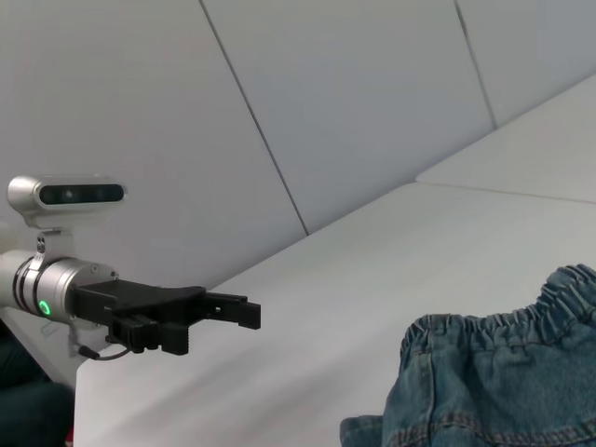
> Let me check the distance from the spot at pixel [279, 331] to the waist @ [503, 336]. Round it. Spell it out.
Thirteen inches
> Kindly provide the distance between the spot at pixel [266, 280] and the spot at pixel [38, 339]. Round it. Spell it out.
Thirty-one inches
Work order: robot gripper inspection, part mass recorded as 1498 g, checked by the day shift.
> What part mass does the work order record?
1498 g
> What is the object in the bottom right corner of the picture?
It is a piece of blue denim clothing with a gathered elastic edge.
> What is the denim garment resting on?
The denim garment is on a white surface.
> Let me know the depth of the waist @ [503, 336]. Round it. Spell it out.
Fourteen inches
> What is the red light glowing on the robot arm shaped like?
The light is green, not red, and ring-shaped.
